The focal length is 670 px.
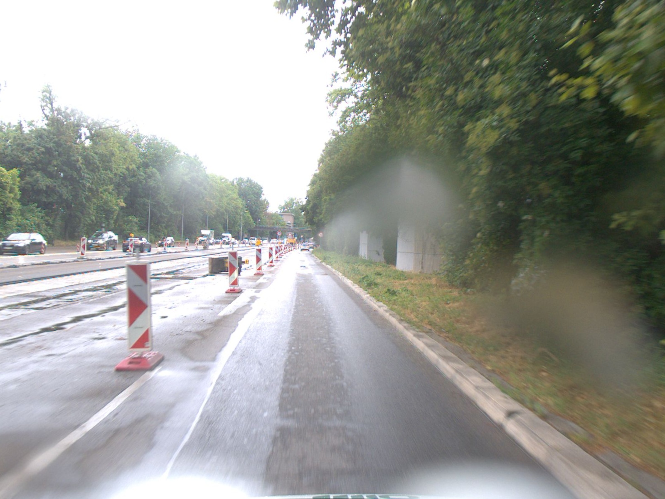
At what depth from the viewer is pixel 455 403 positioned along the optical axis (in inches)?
260

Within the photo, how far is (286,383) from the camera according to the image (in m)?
7.46

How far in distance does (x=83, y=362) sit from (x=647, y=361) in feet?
22.4

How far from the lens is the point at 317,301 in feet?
59.9

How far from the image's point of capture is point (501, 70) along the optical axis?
8510 millimetres

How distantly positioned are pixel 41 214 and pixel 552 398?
2327 inches

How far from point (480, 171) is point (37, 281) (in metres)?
19.1

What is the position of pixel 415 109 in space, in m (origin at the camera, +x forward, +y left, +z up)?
(10.68, -1.33, 2.13)

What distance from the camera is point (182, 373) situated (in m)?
7.87

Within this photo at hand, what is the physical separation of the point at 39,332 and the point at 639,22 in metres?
9.99

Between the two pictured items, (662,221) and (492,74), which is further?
(492,74)

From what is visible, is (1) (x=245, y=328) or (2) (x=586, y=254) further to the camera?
(1) (x=245, y=328)

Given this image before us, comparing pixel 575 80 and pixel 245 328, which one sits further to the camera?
pixel 245 328

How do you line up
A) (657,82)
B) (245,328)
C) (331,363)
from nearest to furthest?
(657,82) < (331,363) < (245,328)

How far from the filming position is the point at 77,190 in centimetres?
6373

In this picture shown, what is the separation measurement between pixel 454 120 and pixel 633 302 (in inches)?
125

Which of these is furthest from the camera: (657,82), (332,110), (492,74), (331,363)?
(332,110)

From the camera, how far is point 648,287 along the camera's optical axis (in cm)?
816

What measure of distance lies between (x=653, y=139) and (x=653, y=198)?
1241 mm

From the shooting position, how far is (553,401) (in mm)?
6130

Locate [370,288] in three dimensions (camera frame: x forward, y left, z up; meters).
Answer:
(22.06, -1.24, -1.21)

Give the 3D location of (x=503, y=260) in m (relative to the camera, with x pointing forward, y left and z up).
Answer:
(14.38, -3.66, -0.23)

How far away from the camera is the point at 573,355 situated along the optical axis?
308 inches
